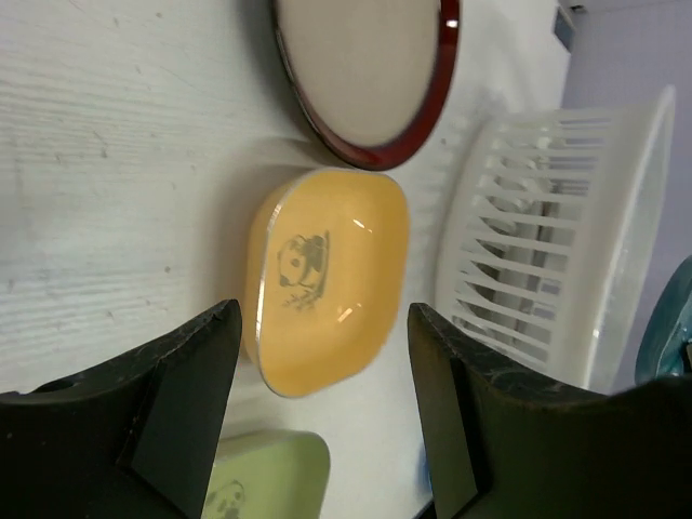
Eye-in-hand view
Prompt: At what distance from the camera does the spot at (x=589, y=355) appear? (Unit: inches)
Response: Its depth is about 13.2 inches.

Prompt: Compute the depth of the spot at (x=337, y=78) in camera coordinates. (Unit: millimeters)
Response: Roughly 281 millimeters.

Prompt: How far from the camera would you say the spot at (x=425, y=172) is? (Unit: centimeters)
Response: About 39.7 centimeters.

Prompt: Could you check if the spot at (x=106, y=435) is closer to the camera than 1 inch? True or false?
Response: False

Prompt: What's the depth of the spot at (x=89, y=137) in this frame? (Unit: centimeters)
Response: Maybe 17.8 centimeters.

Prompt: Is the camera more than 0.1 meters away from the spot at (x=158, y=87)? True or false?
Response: True

